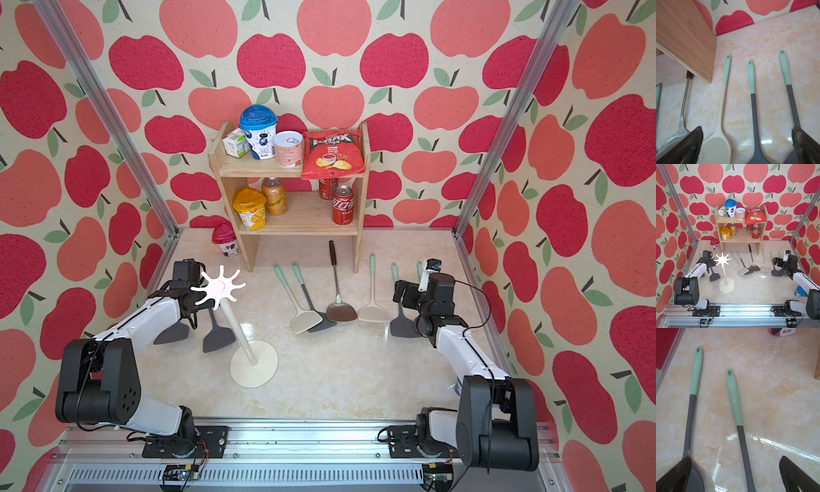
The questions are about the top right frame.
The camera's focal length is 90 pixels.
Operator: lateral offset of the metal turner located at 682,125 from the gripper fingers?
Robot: left by 17.9 cm
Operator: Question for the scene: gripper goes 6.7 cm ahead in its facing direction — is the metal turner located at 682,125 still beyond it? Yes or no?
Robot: yes
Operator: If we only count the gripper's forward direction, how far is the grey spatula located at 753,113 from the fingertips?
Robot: ~9.2 cm
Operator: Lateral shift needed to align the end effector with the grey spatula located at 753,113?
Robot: right by 1.6 cm
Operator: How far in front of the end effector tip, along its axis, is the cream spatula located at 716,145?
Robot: ~5.9 cm
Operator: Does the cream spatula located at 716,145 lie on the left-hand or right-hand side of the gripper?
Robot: left
